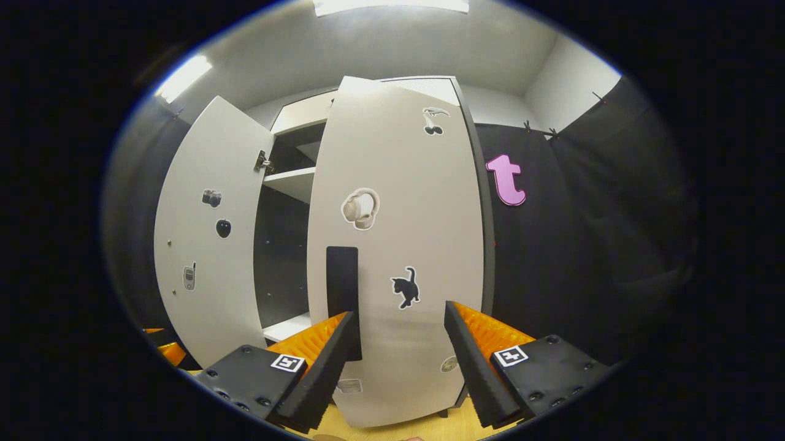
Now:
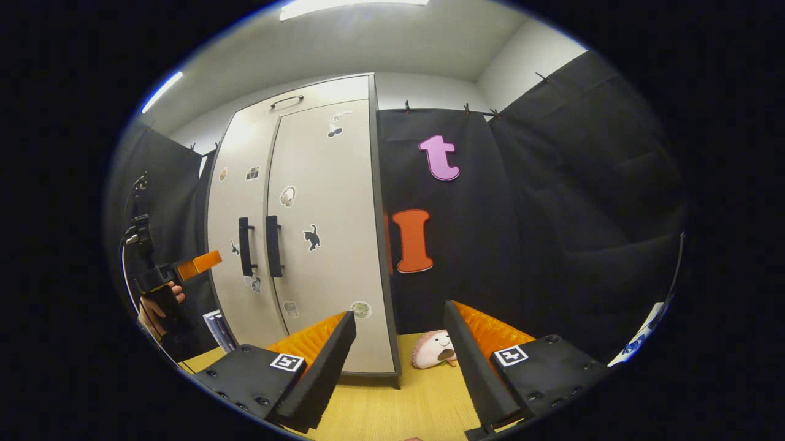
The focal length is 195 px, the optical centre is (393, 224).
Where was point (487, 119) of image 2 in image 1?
[547, 139]
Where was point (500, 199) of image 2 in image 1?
[562, 227]
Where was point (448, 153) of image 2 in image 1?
[514, 175]
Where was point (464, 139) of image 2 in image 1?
[528, 160]
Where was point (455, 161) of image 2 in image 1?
[521, 184]
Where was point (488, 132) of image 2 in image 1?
[551, 154]
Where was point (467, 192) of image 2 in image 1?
[532, 219]
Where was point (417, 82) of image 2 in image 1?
[468, 95]
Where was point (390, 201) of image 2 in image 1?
hidden
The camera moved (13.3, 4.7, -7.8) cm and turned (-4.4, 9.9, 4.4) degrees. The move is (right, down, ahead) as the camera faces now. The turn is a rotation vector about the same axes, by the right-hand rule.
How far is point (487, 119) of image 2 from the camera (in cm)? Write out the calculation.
In image 1: (547, 139)
Lens distortion: too large to triangulate
Depth by eye ≈ 98.9 cm
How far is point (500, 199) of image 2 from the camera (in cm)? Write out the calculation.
In image 1: (562, 227)
Lens distortion: too large to triangulate
Depth by eye ≈ 88.2 cm
